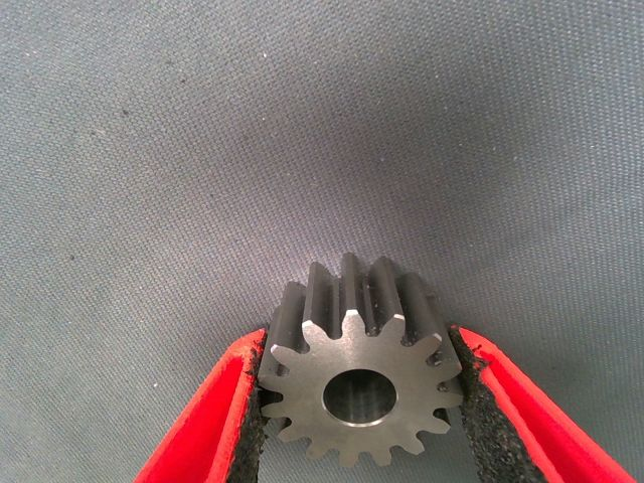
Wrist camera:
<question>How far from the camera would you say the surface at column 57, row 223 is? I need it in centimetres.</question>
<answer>It's about 8.9 centimeters away.</answer>
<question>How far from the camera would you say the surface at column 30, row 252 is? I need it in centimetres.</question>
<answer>It's about 9.2 centimeters away.</answer>
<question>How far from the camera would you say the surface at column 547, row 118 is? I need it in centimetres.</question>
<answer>It's about 7.8 centimeters away.</answer>
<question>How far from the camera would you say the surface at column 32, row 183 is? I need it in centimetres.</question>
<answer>It's about 8.6 centimeters away.</answer>
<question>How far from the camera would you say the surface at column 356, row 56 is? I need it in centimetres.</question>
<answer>It's about 7.4 centimeters away.</answer>
